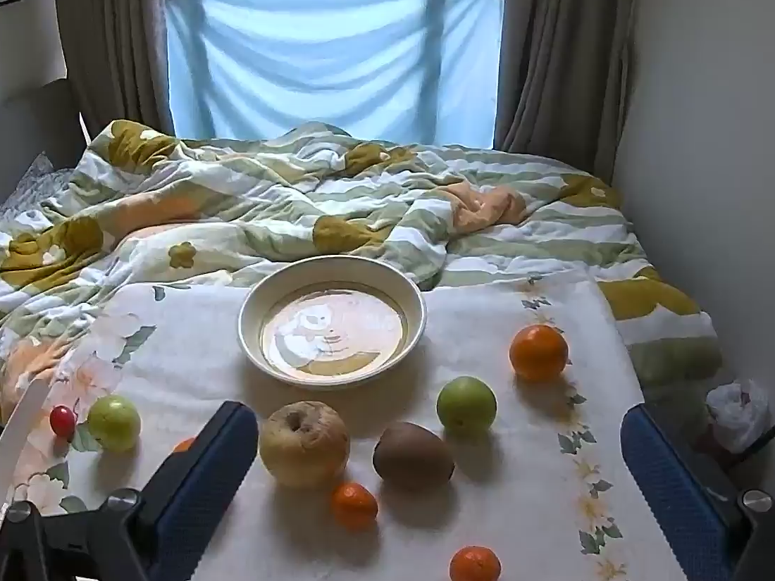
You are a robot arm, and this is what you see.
[request] Is the left half of the image free of the small orange at x=540, y=352?
A: no
B: yes
[reply] B
[request] Zoomed in at the bottom of this image and scrolling up, which of the brown kiwi at x=410, y=457 or the small orange at x=540, y=352 comes into view first?
A: the brown kiwi
B: the small orange
[reply] A
[request] Reading across the image the way English is read, which one comes later, the small orange at x=540, y=352 or the brown kiwi at x=410, y=457?
A: the brown kiwi
B: the small orange
[reply] B
